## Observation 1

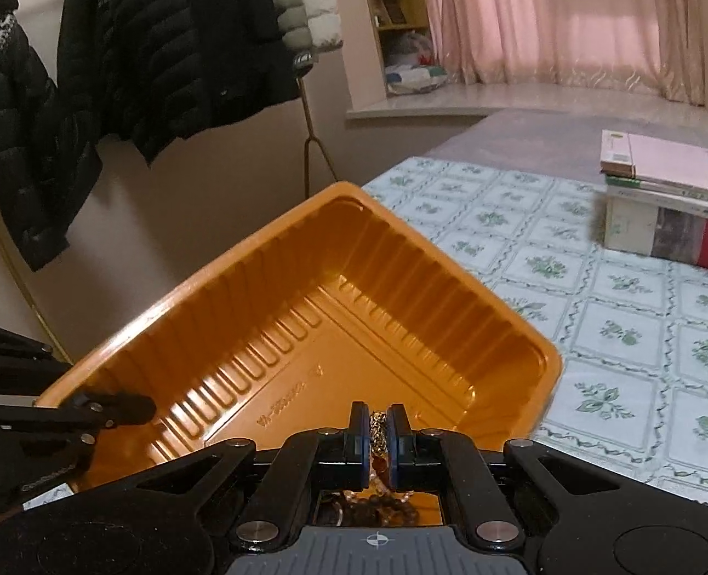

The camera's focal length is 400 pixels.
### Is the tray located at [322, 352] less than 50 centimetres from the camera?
yep

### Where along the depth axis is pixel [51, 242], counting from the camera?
around 67 centimetres

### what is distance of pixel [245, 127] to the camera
around 137 centimetres

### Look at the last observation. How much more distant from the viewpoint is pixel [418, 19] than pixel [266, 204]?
around 32 centimetres

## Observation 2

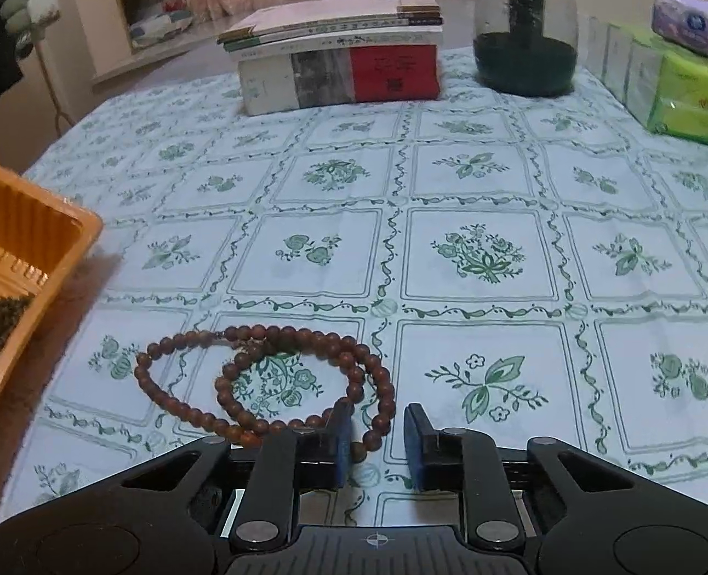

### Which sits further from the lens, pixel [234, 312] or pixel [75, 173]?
pixel [75, 173]

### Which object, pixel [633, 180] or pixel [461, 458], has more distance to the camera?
pixel [633, 180]

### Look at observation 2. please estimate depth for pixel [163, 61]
around 123 centimetres

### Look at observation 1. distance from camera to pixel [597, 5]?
around 129 centimetres

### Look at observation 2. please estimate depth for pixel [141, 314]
around 22 centimetres

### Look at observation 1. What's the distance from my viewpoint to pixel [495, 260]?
around 44 centimetres

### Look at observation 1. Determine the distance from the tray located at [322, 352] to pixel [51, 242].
around 72 centimetres

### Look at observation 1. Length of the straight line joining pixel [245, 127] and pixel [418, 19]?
around 127 centimetres

